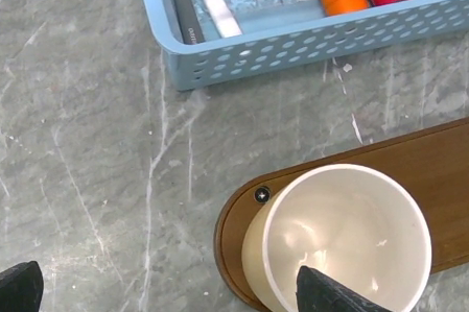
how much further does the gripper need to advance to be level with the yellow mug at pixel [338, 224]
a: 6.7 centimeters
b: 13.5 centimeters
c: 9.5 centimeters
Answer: c: 9.5 centimeters
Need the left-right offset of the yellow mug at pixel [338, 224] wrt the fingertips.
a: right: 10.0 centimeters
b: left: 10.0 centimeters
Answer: a: right: 10.0 centimeters
